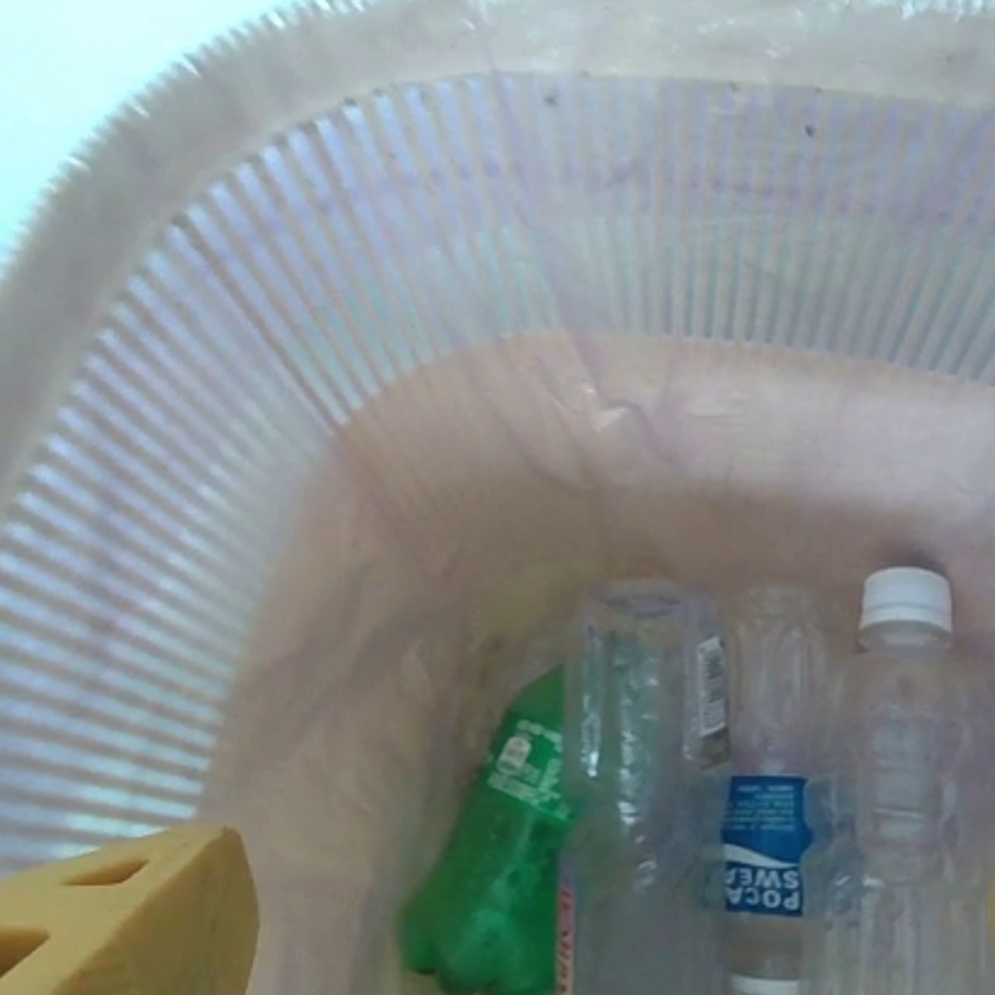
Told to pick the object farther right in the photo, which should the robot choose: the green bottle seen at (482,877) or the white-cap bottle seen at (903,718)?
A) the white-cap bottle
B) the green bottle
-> A)
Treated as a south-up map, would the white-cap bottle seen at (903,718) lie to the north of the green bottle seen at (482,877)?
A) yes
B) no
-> B)
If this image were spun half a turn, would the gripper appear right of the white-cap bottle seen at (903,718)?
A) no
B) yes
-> B)
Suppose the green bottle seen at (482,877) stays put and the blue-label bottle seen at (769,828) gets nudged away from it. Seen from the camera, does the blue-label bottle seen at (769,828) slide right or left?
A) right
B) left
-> A)
